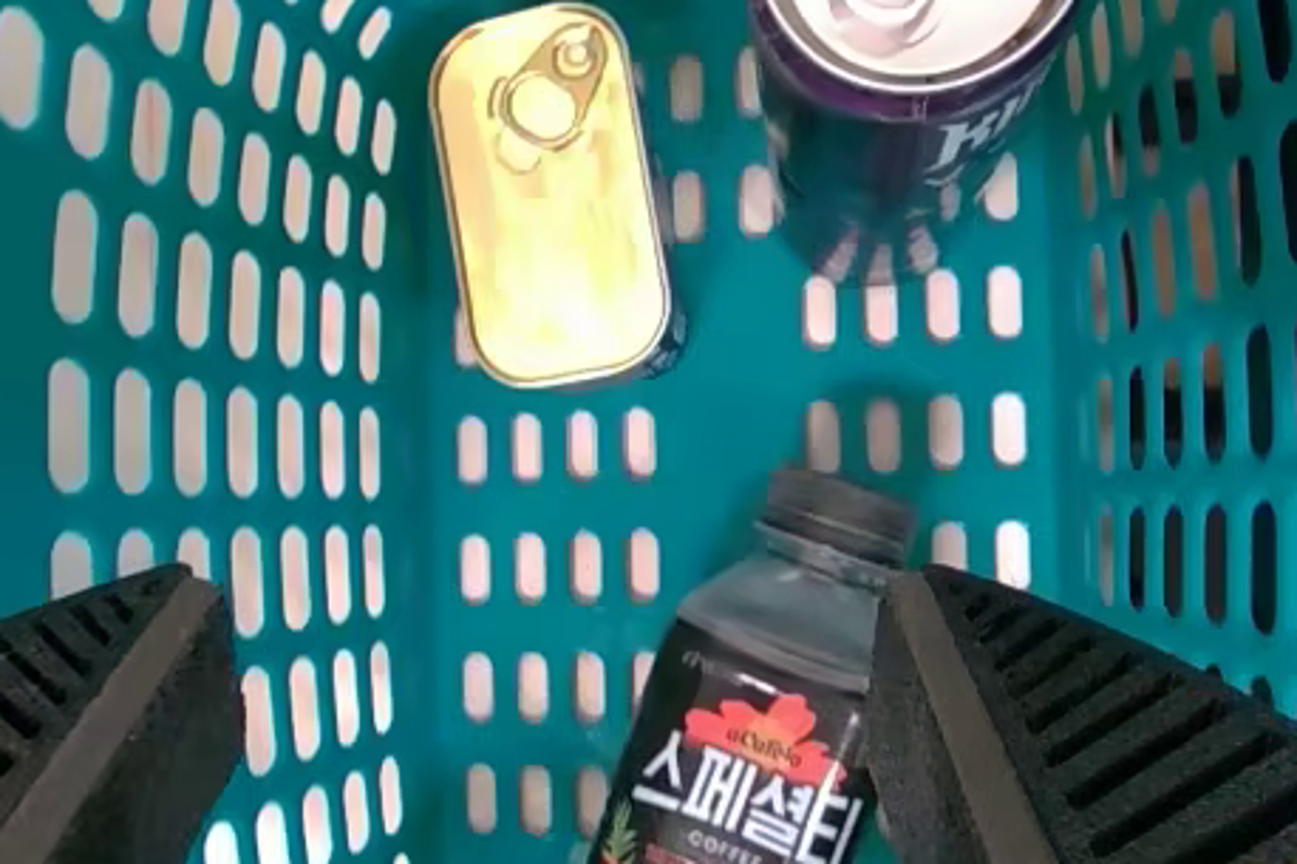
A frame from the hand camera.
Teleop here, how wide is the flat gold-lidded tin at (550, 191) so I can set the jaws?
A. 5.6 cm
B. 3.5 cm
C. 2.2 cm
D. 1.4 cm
A
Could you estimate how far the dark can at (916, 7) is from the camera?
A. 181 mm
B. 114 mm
A
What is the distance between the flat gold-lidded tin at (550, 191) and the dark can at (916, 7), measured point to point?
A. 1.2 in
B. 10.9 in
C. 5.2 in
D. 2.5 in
C
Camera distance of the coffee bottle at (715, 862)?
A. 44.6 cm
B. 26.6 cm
B
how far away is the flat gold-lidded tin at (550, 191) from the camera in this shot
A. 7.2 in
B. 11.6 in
B
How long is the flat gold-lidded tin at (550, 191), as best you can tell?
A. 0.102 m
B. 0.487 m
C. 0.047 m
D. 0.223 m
A
